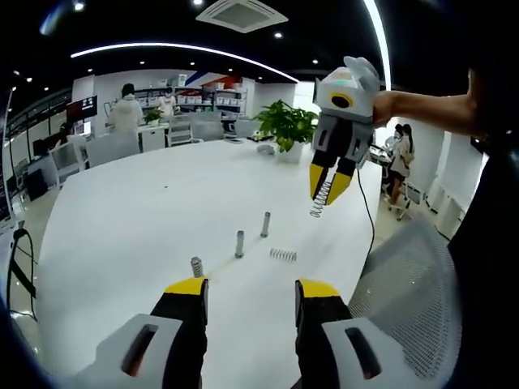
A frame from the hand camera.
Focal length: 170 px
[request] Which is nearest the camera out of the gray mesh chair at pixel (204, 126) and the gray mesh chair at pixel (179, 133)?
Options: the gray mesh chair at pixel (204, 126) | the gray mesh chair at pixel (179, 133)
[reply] the gray mesh chair at pixel (204, 126)
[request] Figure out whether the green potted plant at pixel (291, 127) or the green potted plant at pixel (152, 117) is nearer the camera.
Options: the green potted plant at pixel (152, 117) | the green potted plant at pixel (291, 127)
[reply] the green potted plant at pixel (291, 127)
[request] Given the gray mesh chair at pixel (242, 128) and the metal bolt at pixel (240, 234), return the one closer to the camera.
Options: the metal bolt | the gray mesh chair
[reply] the metal bolt
